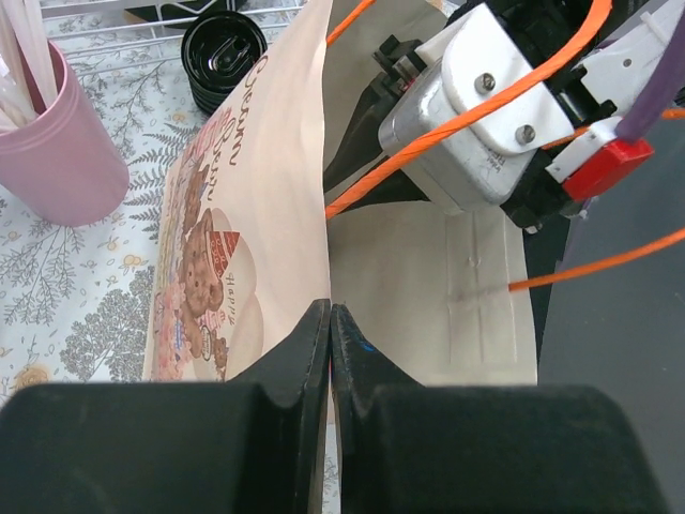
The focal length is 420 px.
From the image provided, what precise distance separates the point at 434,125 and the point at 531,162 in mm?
33

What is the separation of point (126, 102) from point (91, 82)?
4.9 cm

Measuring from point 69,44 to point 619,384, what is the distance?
0.769 m

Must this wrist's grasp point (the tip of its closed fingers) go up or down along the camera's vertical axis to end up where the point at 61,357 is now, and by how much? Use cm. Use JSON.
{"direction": "down", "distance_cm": 7.3}

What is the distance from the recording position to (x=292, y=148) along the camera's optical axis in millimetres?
161

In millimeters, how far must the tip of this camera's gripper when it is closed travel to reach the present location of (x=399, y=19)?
166

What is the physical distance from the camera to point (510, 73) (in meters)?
0.122

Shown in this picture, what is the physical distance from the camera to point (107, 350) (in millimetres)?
403

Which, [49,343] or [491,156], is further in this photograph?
[49,343]

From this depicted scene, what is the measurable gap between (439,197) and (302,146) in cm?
5.4

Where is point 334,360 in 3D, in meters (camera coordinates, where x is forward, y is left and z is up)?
(0.091, 0.000, -0.022)

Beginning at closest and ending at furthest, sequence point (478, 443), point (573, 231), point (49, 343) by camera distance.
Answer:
point (478, 443) < point (49, 343) < point (573, 231)

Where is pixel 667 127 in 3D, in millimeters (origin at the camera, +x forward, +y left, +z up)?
(628, -504, 201)

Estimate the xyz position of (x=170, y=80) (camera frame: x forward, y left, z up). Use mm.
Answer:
(510, 200, 220)

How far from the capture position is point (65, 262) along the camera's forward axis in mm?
422

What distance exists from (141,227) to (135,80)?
0.633ft

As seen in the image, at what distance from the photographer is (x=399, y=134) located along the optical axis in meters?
0.138

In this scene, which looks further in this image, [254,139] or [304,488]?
[254,139]

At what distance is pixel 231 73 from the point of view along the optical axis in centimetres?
44.7

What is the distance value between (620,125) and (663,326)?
0.532 meters

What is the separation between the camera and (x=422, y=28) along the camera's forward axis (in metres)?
0.225

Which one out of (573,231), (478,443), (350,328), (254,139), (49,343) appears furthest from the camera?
(573,231)

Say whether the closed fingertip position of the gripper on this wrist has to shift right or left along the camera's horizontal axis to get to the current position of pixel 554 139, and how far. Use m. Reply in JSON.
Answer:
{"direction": "right", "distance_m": 0.068}

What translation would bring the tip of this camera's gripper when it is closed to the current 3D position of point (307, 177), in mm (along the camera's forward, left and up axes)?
(4, 8, 48)

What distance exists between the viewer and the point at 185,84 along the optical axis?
51.1 centimetres

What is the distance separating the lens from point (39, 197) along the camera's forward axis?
1.240 ft

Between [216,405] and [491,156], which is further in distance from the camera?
[491,156]
